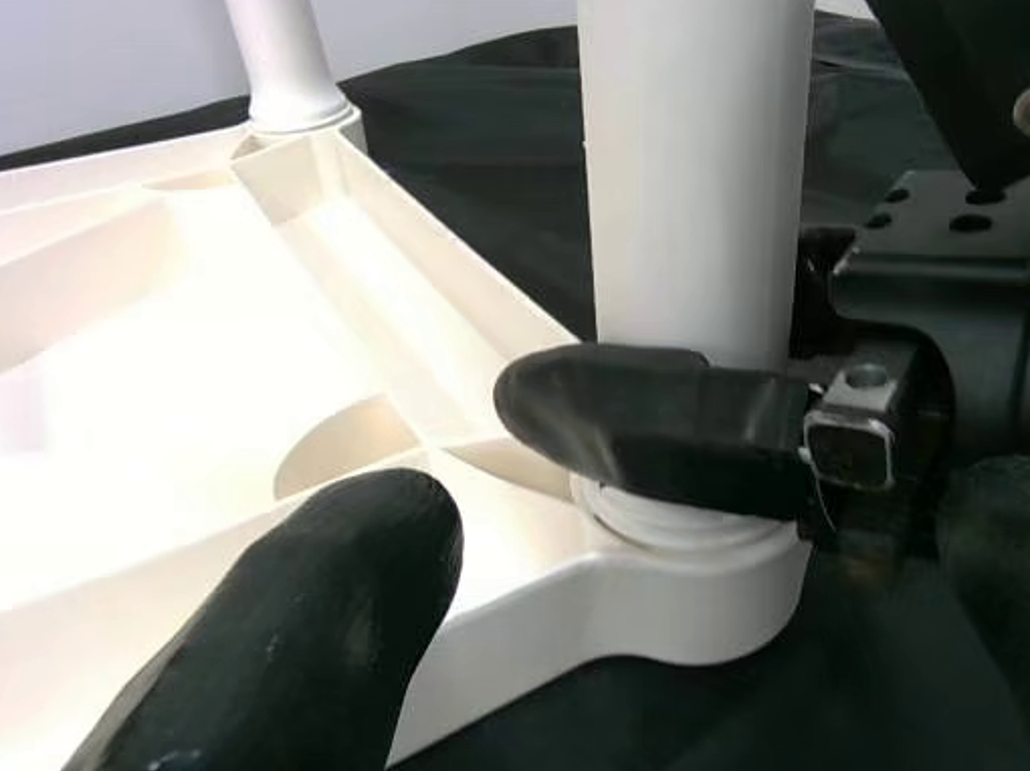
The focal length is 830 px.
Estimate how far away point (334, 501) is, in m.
0.082
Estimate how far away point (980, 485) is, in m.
0.088
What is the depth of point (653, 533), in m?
0.159
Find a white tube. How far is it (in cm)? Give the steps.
Pixel: (295, 95)
Endpoints: (242, 52), (318, 34)
Size in pixels = sqrt((318 - 242)**2 + (52 - 34)**2) = 78 px
Physical size ~ 3.6 cm
Distance from the camera = focal length * physical size / size in pixels = 830 * 3.6 / 78 = 38.3 cm
